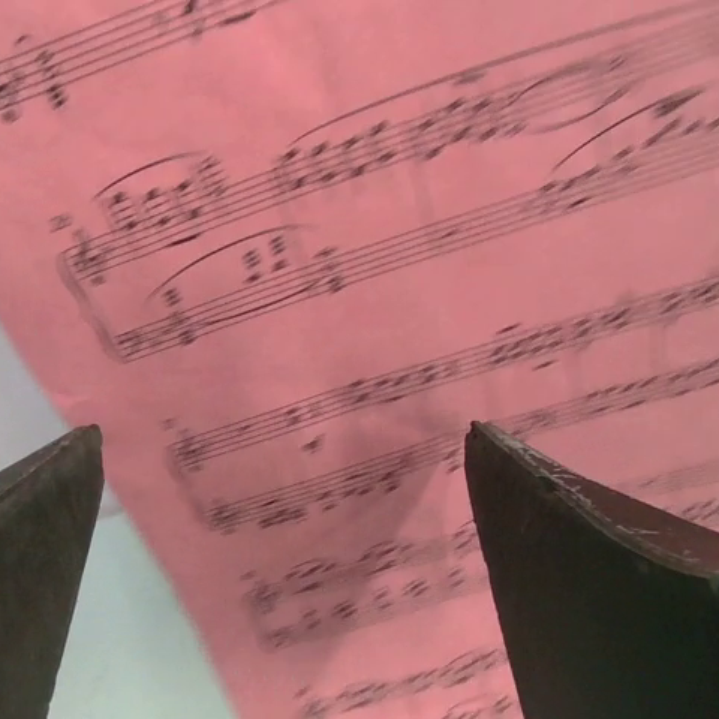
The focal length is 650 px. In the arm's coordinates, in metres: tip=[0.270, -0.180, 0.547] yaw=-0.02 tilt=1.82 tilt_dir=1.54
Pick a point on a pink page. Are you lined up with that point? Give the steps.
Pink page: pixel (336, 225)
Going straight down, the gripper lands at: (289, 529)
Error right in the image ≈ 0.014 m
Error up in the image ≈ 0.015 m
Image right, in the arm's axes = (cos(yaw), sin(yaw)) = (cos(-0.02), sin(-0.02)) = (1.000, -0.020)
Image up, in the arm's axes = (-sin(yaw), cos(yaw)) = (0.020, 1.000)
Move = error right · image right + error up · image up = 0.014 · (1.000, -0.020) + 0.015 · (0.020, 1.000) = (0.014, 0.015) m
Target = tip + move = (0.270, -0.180) + (0.014, 0.015) = (0.284, -0.165) m
Length of the move = √(0.014² + 0.015²) = 0.021 m
Lined up (within 0.02 m)? 0.021 ≥ 0.02, so no
